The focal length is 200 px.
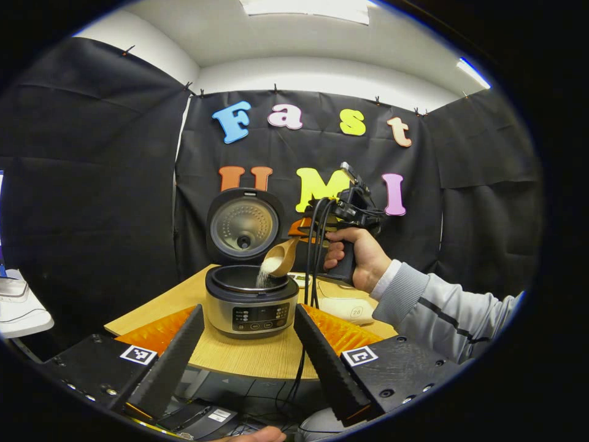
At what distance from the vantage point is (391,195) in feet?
3.426

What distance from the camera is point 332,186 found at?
1.079m

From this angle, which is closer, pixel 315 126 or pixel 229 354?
pixel 229 354

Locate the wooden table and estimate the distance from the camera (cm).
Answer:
[246, 360], 29.1 cm

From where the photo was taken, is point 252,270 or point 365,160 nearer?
point 252,270

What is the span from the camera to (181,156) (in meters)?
0.966

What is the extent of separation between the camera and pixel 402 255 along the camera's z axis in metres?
1.068

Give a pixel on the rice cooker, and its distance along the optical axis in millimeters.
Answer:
(251, 303), 349 millimeters

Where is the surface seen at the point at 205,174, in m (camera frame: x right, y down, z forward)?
(-0.498, -0.308, 1.001)

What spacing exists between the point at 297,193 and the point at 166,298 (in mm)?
852

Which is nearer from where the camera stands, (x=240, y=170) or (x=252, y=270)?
(x=252, y=270)

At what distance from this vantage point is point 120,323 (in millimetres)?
258

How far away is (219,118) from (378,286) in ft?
4.154

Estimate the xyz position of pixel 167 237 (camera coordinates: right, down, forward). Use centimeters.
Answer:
(-69.9, 10.5, 92.4)

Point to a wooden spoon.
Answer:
(281, 258)

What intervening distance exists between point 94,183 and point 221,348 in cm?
85.7

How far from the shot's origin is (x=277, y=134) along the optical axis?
105.6 cm

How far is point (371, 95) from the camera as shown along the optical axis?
1.111 meters

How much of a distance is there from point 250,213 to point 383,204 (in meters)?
0.829

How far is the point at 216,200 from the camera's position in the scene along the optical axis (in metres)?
0.461
